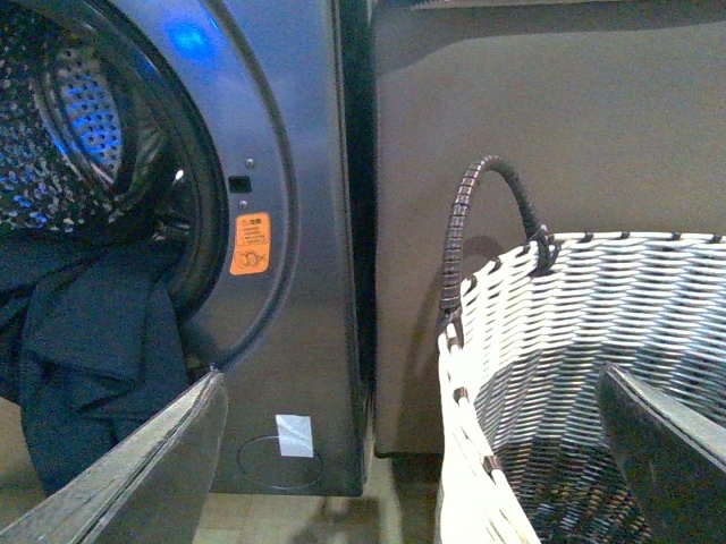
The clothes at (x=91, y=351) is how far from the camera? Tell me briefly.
The clothes at (x=91, y=351) sits 44.1 cm from the camera.

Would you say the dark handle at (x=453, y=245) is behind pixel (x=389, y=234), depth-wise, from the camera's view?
No.

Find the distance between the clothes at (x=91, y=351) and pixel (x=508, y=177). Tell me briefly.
distance from the clothes at (x=91, y=351) to pixel (x=508, y=177) is roughly 41.6 cm

